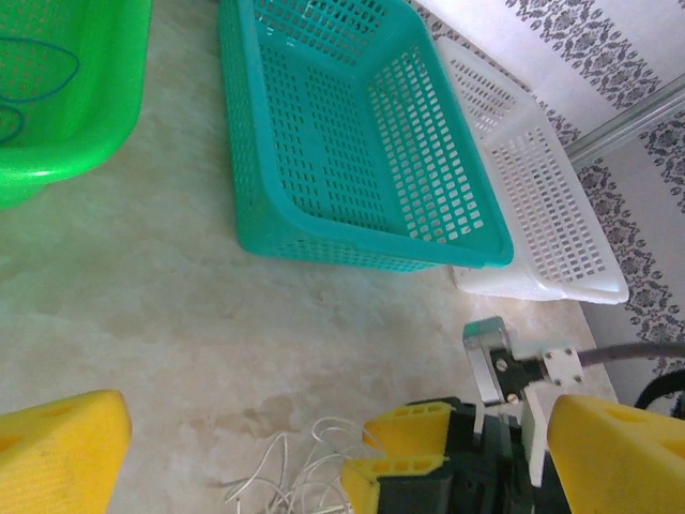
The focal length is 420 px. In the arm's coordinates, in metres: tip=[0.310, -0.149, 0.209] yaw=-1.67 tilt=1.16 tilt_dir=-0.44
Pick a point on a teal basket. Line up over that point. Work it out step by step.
Teal basket: pixel (358, 166)
Going straight down, the gripper lands at: (113, 485)
Gap right in the image ≈ 0.163 m
Gap up in the image ≈ 0.327 m
Image right, in the arm's axes = (cos(yaw), sin(yaw)) = (cos(-1.67), sin(-1.67)) = (-0.099, -0.995)
Image up, in the arm's axes = (-sin(yaw), cos(yaw)) = (0.995, -0.099)
Move = gap right · image right + gap up · image up = 0.163 · (-0.099, -0.995) + 0.327 · (0.995, -0.099) = (0.309, -0.195) m
Target = tip + move = (0.310, -0.149) + (0.309, -0.195) = (0.619, -0.344) m
Distance to move = √(0.309² + (-0.195)²) = 0.365 m
Lined up already (within 0.02 m)? 0.365 ≥ 0.02, so no
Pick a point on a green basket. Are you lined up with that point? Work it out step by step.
Green basket: pixel (39, 150)
Going straight down, the gripper lands at: (113, 485)
Gap right in the image ≈ -0.087 m
Gap up in the image ≈ 0.114 m
Image right, in the arm's axes = (cos(yaw), sin(yaw)) = (cos(-1.67), sin(-1.67)) = (-0.099, -0.995)
Image up, in the arm's axes = (-sin(yaw), cos(yaw)) = (0.995, -0.099)
Move = gap right · image right + gap up · image up = -0.087 · (-0.099, -0.995) + 0.114 · (0.995, -0.099) = (0.122, 0.075) m
Target = tip + move = (0.310, -0.149) + (0.122, 0.075) = (0.432, -0.074) m
Distance to move = √(0.122² + 0.075²) = 0.143 m
Lined up (within 0.02 m)? 0.143 ≥ 0.02, so no
